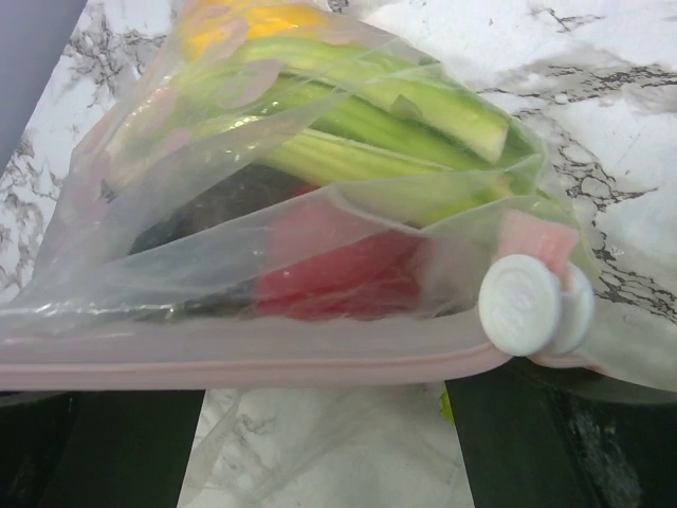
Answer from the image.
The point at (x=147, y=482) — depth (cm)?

10 centimetres

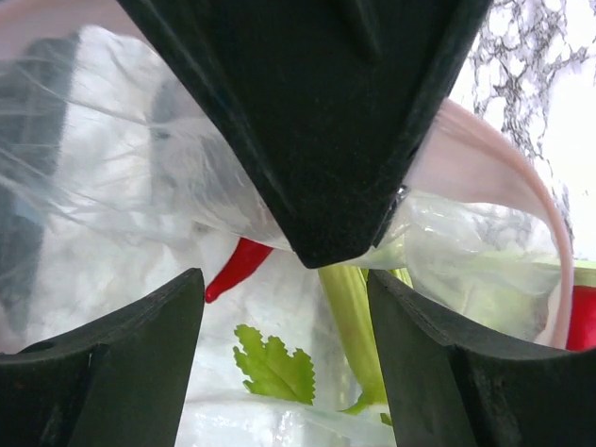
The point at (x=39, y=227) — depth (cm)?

28 centimetres

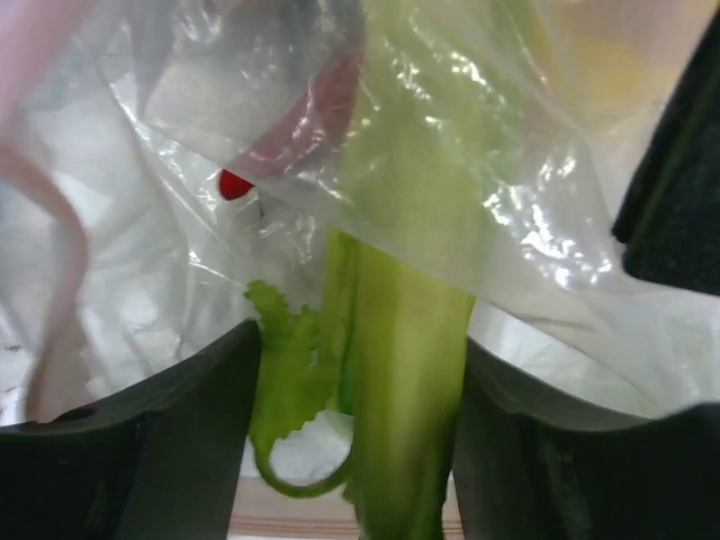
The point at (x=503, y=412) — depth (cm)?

8 centimetres

